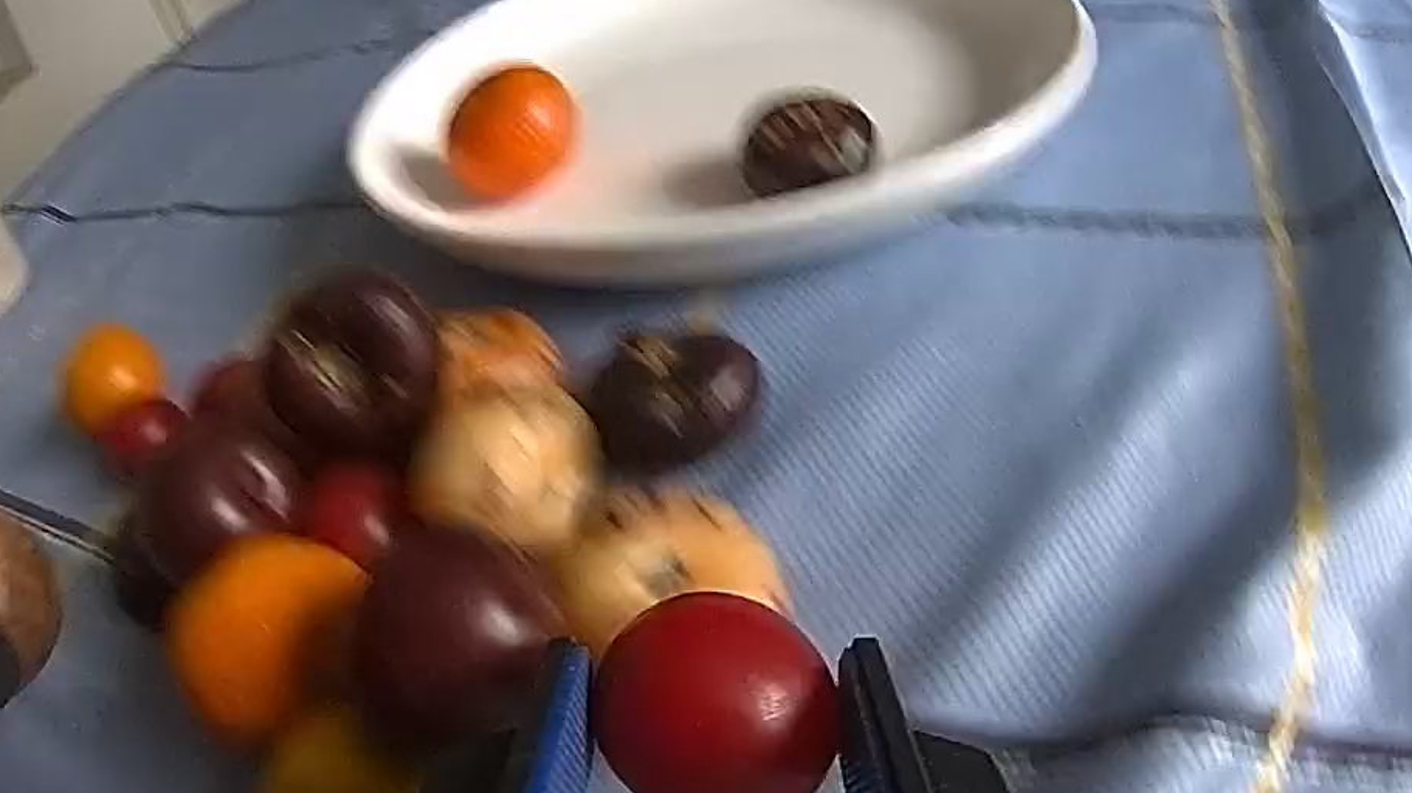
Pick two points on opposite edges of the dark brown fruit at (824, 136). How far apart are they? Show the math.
True span: about 3.9 cm
Opposite edges: (741, 157), (872, 125)
Span in pixels = sqrt((872 - 741)^2 + (157 - 125)^2) = 135 px
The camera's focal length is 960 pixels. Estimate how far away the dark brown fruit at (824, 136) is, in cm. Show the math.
Distance = focal length * true span / span in pixels = 960 * 3.9 / 135 = 27.7 cm
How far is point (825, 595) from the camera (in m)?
0.190
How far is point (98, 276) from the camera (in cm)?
37.1
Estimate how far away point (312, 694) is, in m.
0.155
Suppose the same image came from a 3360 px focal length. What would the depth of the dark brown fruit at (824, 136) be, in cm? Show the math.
Distance = focal length * true span / span in pixels = 3360 * 3.9 / 135 = 97.1 cm
